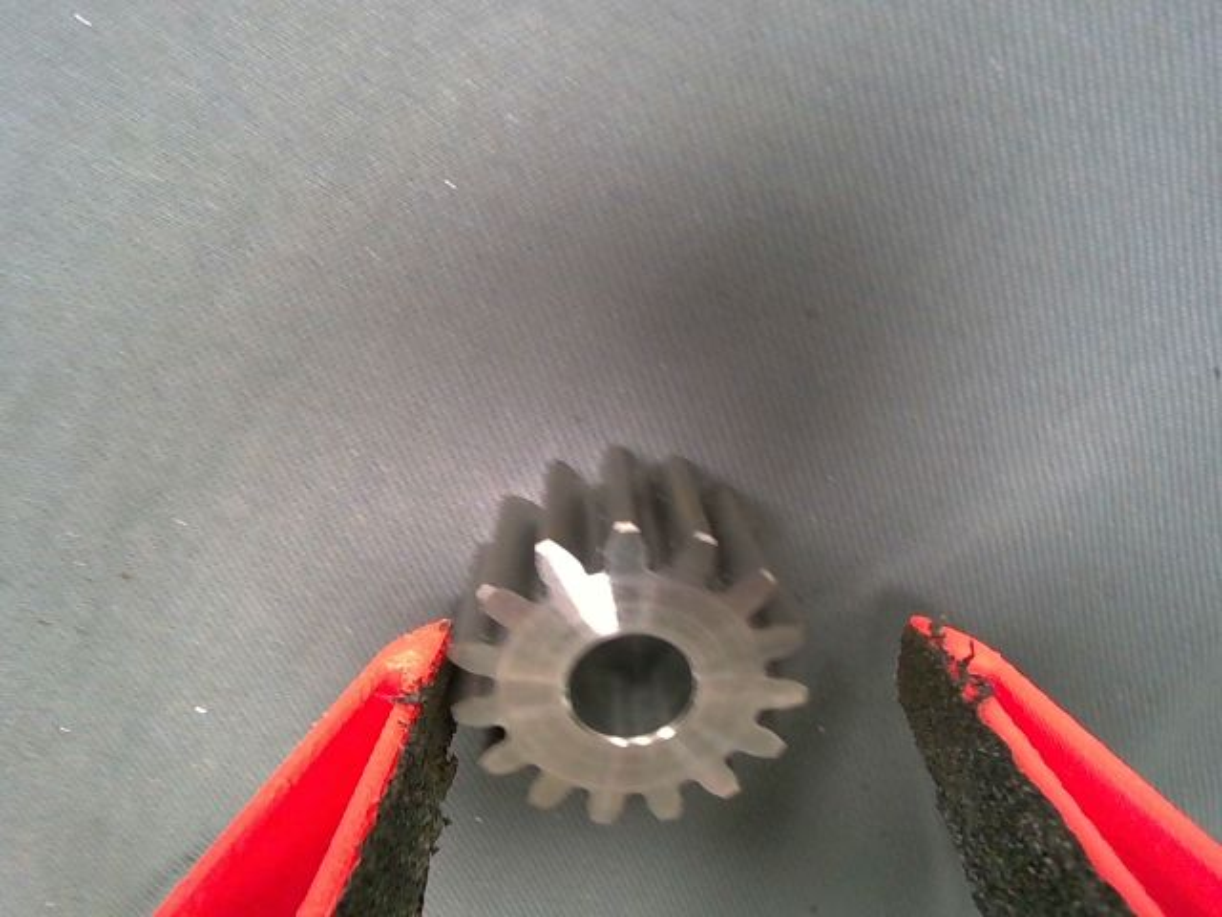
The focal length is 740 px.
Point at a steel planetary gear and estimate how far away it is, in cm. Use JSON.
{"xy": [634, 593], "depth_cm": 7.8}
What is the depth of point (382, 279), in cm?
9.1
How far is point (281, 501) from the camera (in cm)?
10.1
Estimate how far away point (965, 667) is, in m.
0.082
